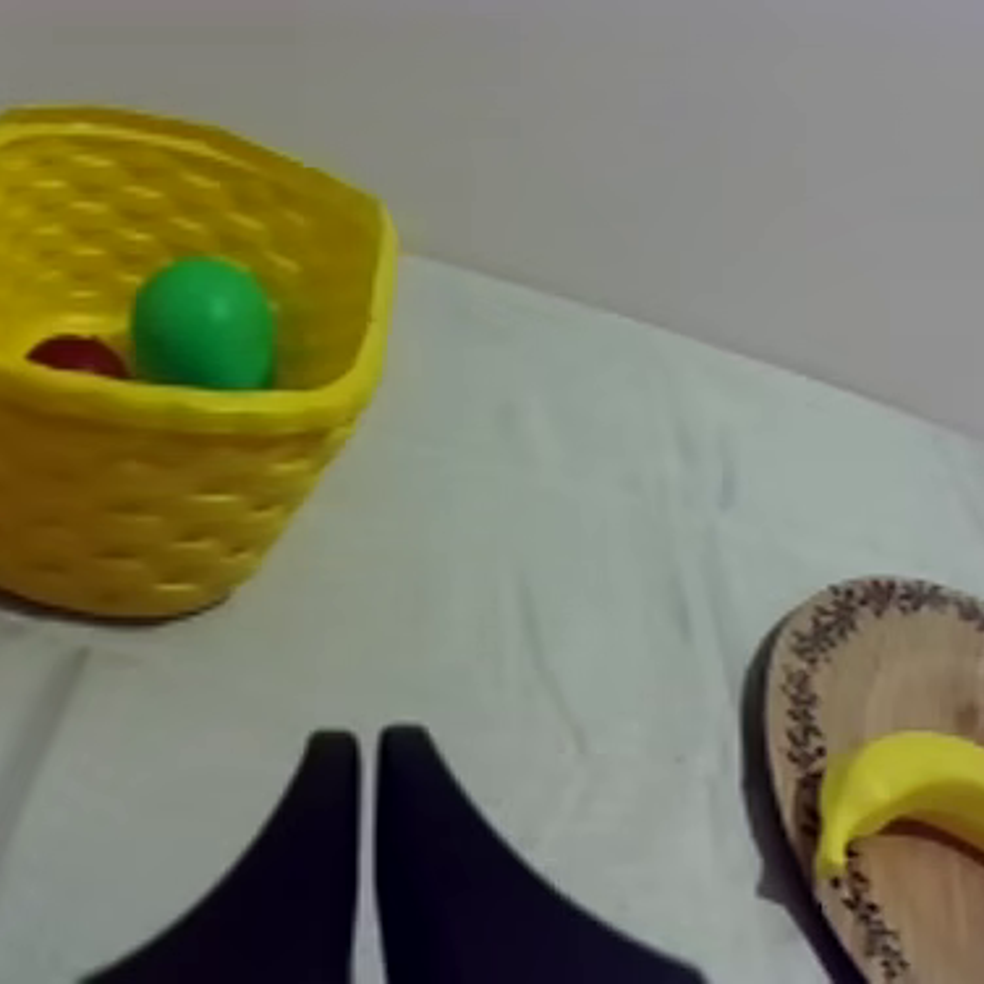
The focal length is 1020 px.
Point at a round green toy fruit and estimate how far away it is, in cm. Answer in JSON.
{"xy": [202, 310], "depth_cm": 40.2}
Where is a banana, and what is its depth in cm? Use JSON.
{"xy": [922, 778], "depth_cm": 32.9}
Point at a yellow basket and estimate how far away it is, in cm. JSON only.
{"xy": [103, 490], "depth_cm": 28.7}
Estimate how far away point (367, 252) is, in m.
0.400
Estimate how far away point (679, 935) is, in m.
0.294
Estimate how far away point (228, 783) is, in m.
0.304
